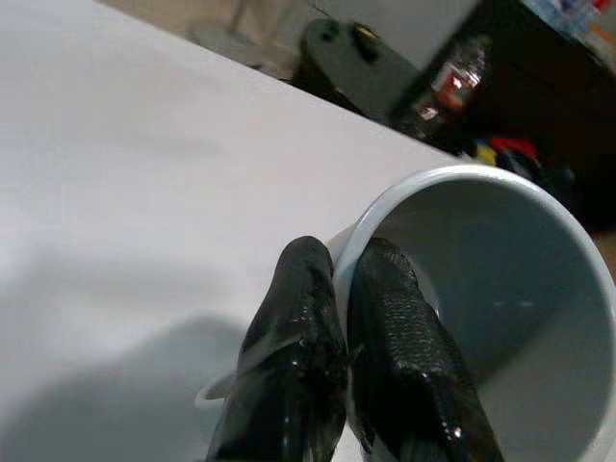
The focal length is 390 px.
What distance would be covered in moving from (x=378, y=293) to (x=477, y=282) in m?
0.075

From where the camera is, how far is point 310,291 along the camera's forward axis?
67 mm

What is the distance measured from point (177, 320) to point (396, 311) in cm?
14.1

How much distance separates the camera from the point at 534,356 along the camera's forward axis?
0.109 meters

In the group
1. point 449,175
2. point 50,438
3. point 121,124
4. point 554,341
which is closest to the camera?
point 449,175

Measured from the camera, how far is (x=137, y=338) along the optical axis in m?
0.167

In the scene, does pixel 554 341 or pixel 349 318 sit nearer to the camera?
pixel 349 318

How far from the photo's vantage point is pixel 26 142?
195mm

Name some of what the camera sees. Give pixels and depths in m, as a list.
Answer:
- white mug (481, 289): 0.129 m

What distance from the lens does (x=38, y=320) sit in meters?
0.154

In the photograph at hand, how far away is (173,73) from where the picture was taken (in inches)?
11.30

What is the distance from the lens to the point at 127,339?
16.5 cm

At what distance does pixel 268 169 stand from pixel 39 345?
0.171 meters

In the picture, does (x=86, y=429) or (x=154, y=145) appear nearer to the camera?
(x=86, y=429)

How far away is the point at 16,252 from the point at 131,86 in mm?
141

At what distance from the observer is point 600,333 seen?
0.093m

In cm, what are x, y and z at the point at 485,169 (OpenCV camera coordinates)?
(3.9, -1.3, 8.5)

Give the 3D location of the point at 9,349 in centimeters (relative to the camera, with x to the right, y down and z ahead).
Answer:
(-11.1, 4.4, 14.4)
